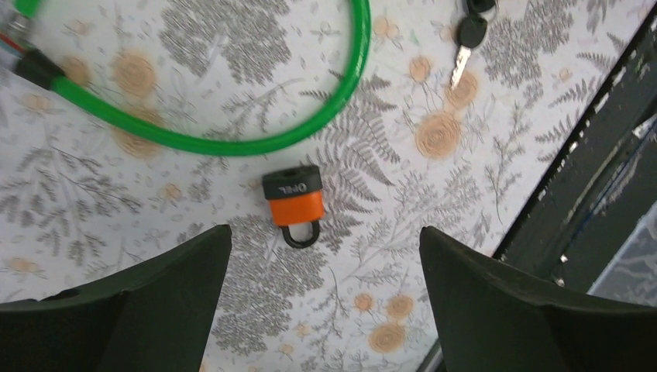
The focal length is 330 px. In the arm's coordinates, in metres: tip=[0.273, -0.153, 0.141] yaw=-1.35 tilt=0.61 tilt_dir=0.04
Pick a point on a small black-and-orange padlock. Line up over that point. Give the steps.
Small black-and-orange padlock: at (290, 185)
Spot straight below the gripper: (308, 174)
Error right in the image ≈ -0.014 m
Error up in the image ≈ -0.008 m
Image right, in the arm's axes = (cos(yaw), sin(yaw)) = (cos(-1.35), sin(-1.35)) = (0.219, -0.976)
Image up, in the arm's axes = (-sin(yaw), cos(yaw)) = (0.976, 0.219)
Move = error right × image right + error up × image up = -0.014 × (0.219, -0.976) + (-0.008) × (0.976, 0.219) = (-0.011, 0.012) m
Goal = tip + move = (0.273, -0.153) + (-0.011, 0.012) = (0.262, -0.141) m
Length of the move = √((-0.011)² + 0.012²) = 0.016 m
Already lined up (within 0.02 m)? 0.016 < 0.02, so yes
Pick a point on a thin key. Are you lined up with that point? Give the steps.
Thin key: at (472, 25)
Spot straight below the gripper: (308, 174)
Error right in the image ≈ 0.124 m
Error up in the image ≈ 0.110 m
Image right, in the arm's axes = (cos(yaw), sin(yaw)) = (cos(-1.35), sin(-1.35)) = (0.219, -0.976)
Image up, in the arm's axes = (-sin(yaw), cos(yaw)) = (0.976, 0.219)
Move = error right × image right + error up × image up = 0.124 × (0.219, -0.976) + 0.110 × (0.976, 0.219) = (0.135, -0.097) m
Goal = tip + move = (0.273, -0.153) + (0.135, -0.097) = (0.408, -0.250) m
Length of the move = √(0.135² + (-0.097)²) = 0.166 m
Lined up (within 0.02 m)? 0.166 ≥ 0.02, so no
